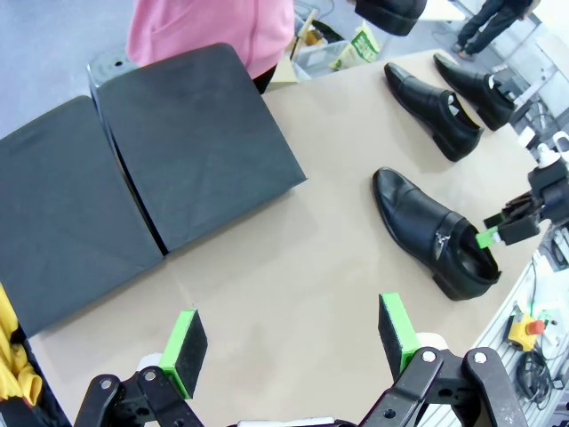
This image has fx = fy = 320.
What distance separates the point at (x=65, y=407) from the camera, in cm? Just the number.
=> 30.7
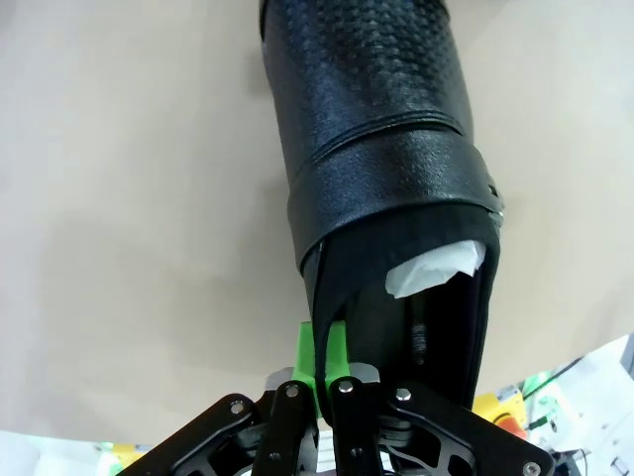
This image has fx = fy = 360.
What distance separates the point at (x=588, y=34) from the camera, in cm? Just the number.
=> 16.0
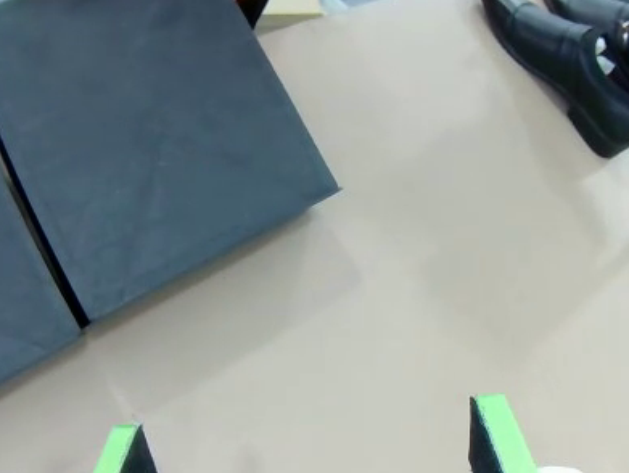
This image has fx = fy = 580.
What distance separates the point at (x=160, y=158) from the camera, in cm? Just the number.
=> 40.6
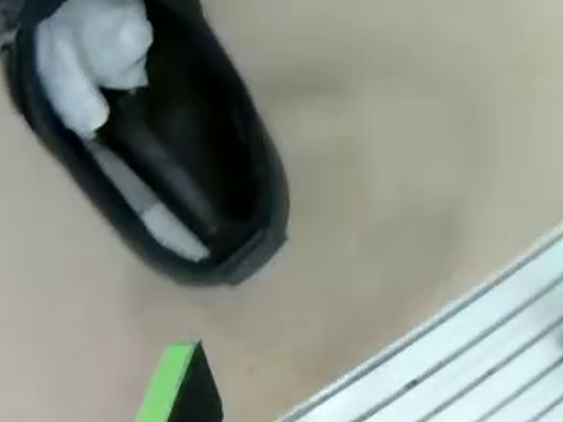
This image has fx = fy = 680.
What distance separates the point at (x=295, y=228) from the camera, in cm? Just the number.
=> 33.0
